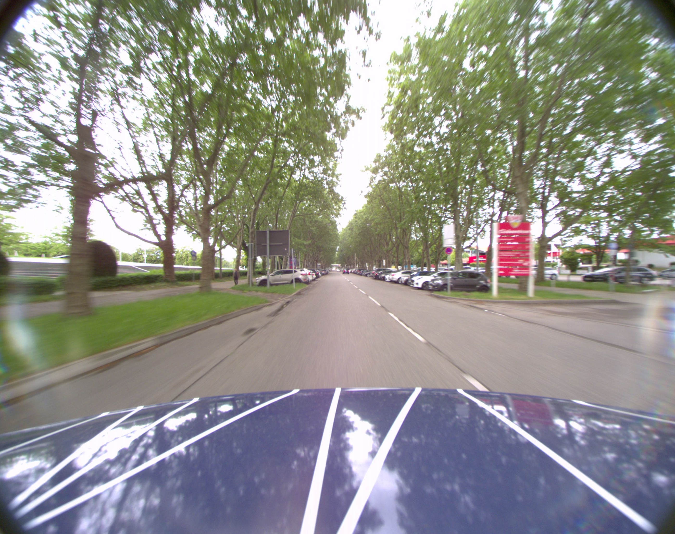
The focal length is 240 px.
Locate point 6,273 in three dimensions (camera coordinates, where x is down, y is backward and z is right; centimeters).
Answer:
(17, -1177, -1653)

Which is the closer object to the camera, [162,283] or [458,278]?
[458,278]

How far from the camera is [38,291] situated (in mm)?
12062

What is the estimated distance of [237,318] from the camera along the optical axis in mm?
7837

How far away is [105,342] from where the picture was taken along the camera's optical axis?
4.48 metres

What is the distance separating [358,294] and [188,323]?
33.4 feet

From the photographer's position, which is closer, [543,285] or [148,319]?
[148,319]

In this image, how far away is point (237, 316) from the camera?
784 cm

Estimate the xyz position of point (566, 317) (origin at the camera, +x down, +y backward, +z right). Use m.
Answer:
(1.65, -8.15, 7.81)

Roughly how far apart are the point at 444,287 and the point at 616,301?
7.68 metres

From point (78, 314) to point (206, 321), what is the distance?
3.50m

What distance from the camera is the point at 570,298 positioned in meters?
11.7

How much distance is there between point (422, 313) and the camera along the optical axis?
8782 mm

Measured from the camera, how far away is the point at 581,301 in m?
11.0

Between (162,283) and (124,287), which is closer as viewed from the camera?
(124,287)

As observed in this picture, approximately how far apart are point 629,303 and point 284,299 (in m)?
16.5

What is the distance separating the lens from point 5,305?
9.52 m

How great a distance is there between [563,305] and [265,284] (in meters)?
18.8

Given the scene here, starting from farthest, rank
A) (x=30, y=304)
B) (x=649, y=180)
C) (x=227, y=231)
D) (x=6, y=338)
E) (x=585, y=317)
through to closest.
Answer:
(x=227, y=231) > (x=649, y=180) > (x=30, y=304) > (x=585, y=317) > (x=6, y=338)

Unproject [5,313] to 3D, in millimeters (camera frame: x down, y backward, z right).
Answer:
(1595, -8666, -12176)

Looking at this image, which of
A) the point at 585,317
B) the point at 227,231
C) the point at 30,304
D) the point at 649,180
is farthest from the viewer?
the point at 227,231

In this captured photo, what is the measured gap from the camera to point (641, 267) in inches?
1290

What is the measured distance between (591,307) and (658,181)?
1101cm
